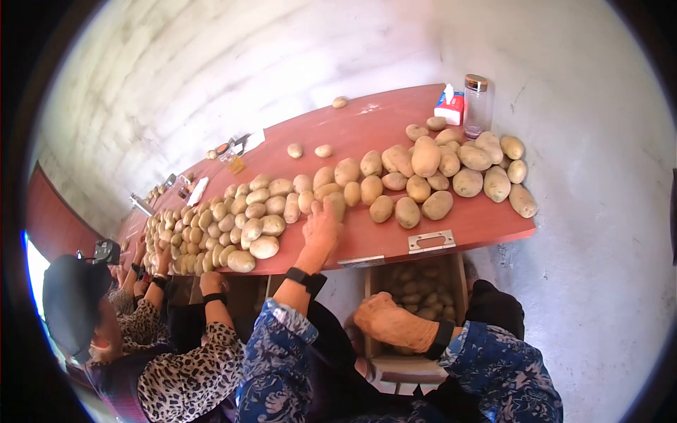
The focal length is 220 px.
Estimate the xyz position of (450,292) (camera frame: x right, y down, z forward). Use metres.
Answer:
(0.312, 0.251, 0.655)

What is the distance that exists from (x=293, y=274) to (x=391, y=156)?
1.143 ft

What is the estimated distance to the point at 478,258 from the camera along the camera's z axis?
0.770m

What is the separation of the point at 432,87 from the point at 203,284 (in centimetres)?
108.4

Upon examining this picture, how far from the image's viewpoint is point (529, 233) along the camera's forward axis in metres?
0.396

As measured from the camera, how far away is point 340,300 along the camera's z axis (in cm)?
83.9

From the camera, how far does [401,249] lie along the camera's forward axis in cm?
44.8

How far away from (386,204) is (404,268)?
1.513 ft

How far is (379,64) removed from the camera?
0.734 metres

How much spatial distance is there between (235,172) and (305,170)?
365mm

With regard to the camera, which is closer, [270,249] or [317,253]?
[317,253]

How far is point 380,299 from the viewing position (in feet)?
1.124

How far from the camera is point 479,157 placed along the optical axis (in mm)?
400

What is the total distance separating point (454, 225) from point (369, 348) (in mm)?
375

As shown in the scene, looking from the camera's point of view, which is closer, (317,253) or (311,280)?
(317,253)

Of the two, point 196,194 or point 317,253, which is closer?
point 317,253

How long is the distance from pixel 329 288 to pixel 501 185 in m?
0.716

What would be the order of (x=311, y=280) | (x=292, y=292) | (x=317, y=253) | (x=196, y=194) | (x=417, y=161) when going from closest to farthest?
(x=292, y=292) < (x=317, y=253) < (x=311, y=280) < (x=417, y=161) < (x=196, y=194)

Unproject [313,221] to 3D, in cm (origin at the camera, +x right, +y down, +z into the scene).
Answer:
(-9.0, 0.5, 42.6)

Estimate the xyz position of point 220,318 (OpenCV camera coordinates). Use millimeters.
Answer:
(-309, 224, 375)

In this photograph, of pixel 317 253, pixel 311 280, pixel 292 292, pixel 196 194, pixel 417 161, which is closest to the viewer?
pixel 292 292

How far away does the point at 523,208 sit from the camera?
0.381 metres

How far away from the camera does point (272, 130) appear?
925 millimetres
